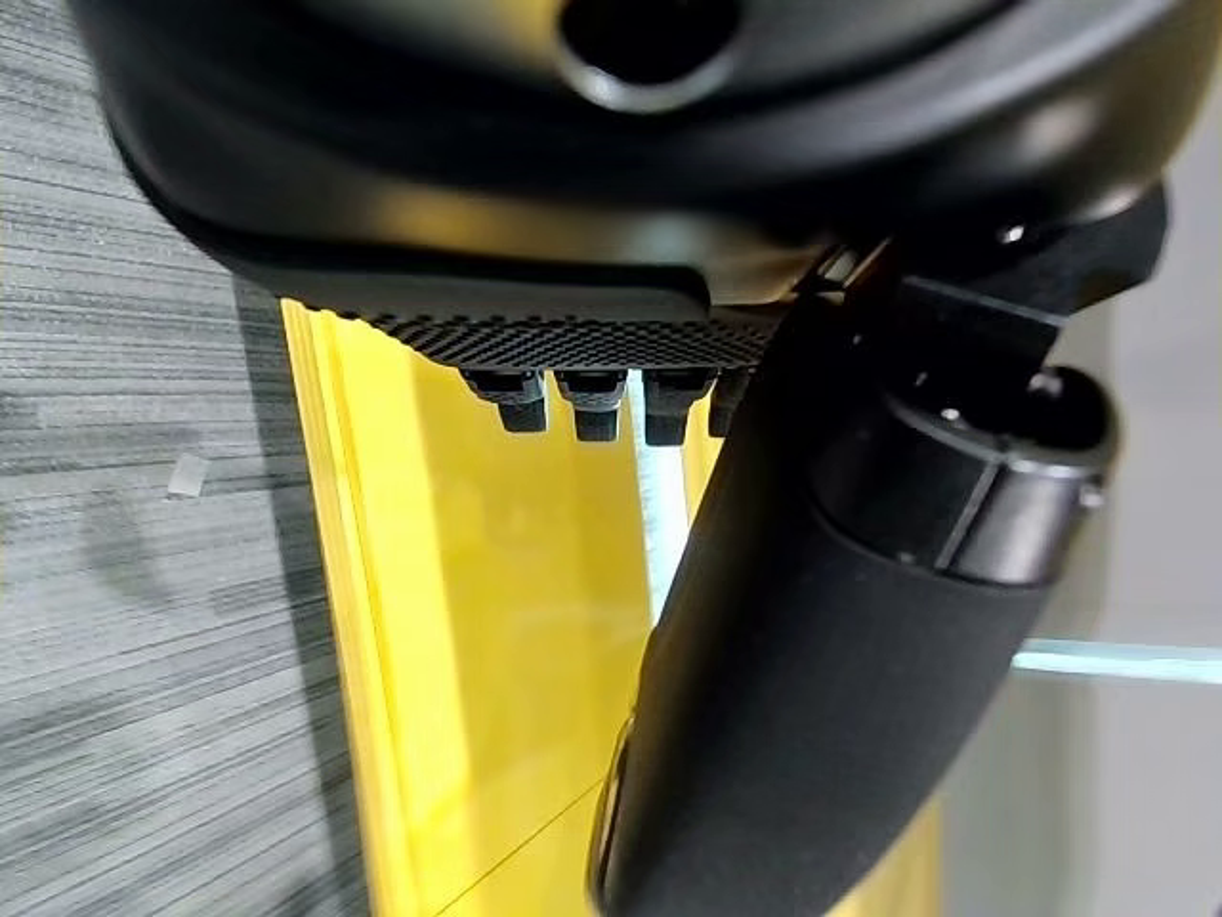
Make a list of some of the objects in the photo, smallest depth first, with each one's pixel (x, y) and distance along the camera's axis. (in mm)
white paper scrap: [188, 474], 590 mm
yellow panel: [487, 587], 656 mm

